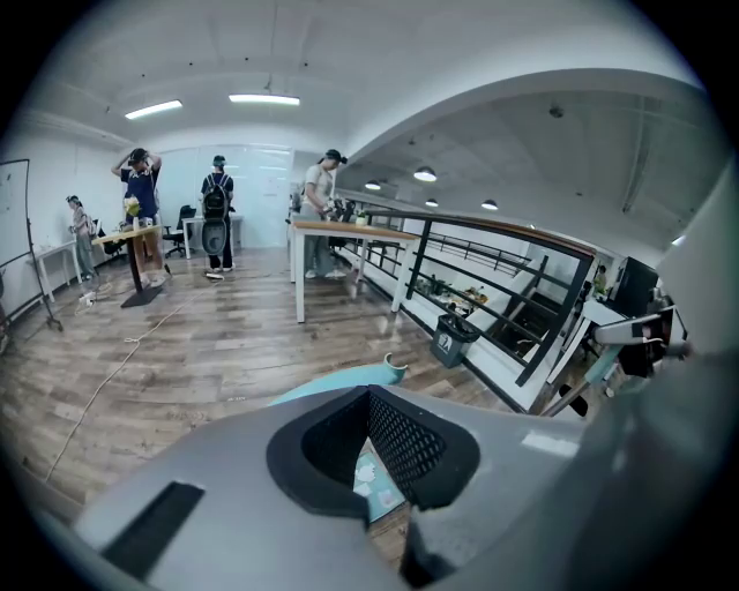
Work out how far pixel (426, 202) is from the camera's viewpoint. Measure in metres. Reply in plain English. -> The camera is 6.77 m from pixel (426, 202).
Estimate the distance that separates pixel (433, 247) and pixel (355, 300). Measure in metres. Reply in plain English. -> They're about 7.75 m apart.
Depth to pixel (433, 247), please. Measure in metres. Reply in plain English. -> Roughly 8.31 m from the viewpoint.
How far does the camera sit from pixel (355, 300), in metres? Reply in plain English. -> Maybe 1.85 m.
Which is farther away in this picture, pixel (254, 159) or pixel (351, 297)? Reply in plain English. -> The more distant is pixel (254, 159).
